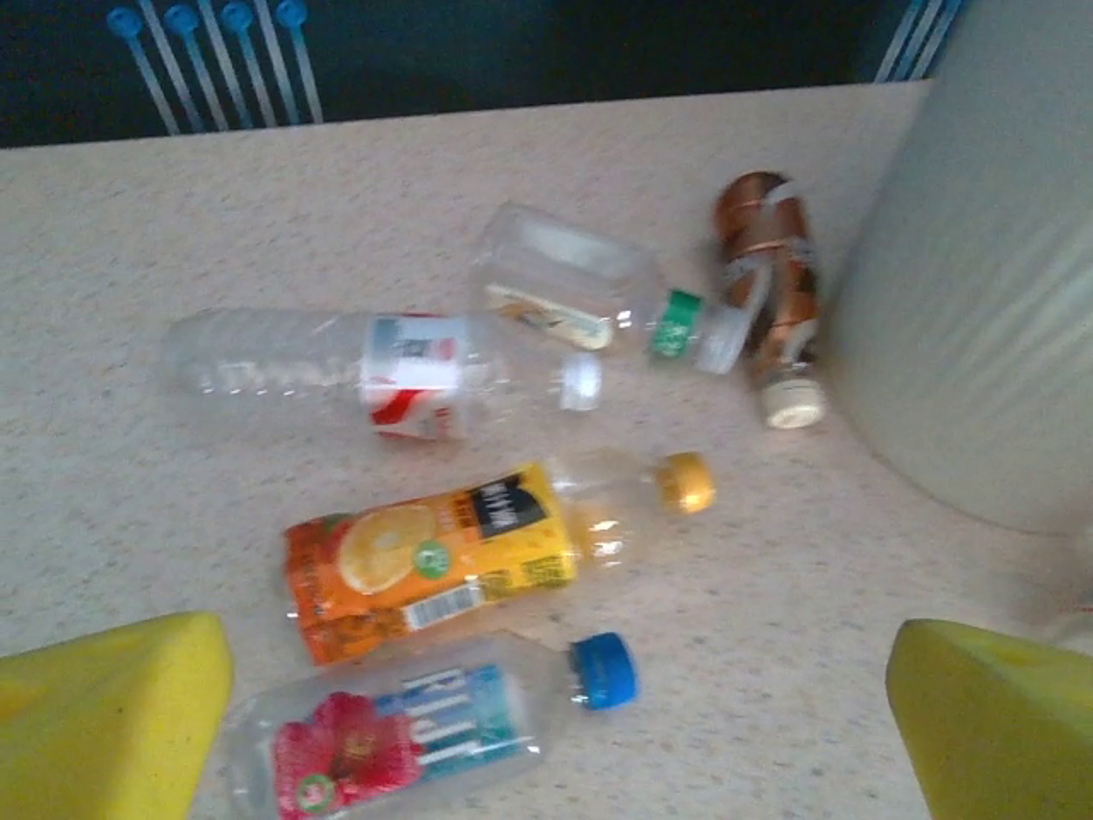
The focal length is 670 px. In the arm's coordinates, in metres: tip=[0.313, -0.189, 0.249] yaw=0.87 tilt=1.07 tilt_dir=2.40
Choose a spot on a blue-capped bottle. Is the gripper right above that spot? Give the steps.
Blue-capped bottle: pixel (410, 732)
Going straight down, the gripper lands at: (509, 793)
Error right in the image ≈ -0.040 m
Error up in the image ≈ 0.015 m
Image right, in the arm's axes = (cos(yaw), sin(yaw)) = (cos(0.87), sin(0.87)) = (0.645, 0.764)
Image up, in the arm's axes = (-sin(yaw), cos(yaw)) = (-0.764, 0.645)
Move = error right × image right + error up × image up = -0.040 × (0.645, 0.764) + 0.015 × (-0.764, 0.645) = (-0.037, -0.021) m
Goal = tip + move = (0.313, -0.189) + (-0.037, -0.021) = (0.276, -0.210) m
Length of the move = √((-0.037)² + (-0.021)²) = 0.043 m
Lined up (within 0.02 m)? 0.043 ≥ 0.02, so no
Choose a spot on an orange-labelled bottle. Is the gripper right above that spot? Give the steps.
Orange-labelled bottle: pixel (453, 561)
Going straight down, the gripper lands at: (509, 793)
Error right in the image ≈ -0.031 m
Error up in the image ≈ 0.083 m
Image right, in the arm's axes = (cos(yaw), sin(yaw)) = (cos(0.87), sin(0.87)) = (0.645, 0.764)
Image up, in the arm's axes = (-sin(yaw), cos(yaw)) = (-0.764, 0.645)
Move = error right × image right + error up × image up = -0.031 × (0.645, 0.764) + 0.083 × (-0.764, 0.645) = (-0.083, 0.030) m
Goal = tip + move = (0.313, -0.189) + (-0.083, 0.030) = (0.230, -0.159) m
Length of the move = √((-0.083)² + 0.030²) = 0.088 m
Lined up (within 0.02 m)? 0.088 ≥ 0.02, so no
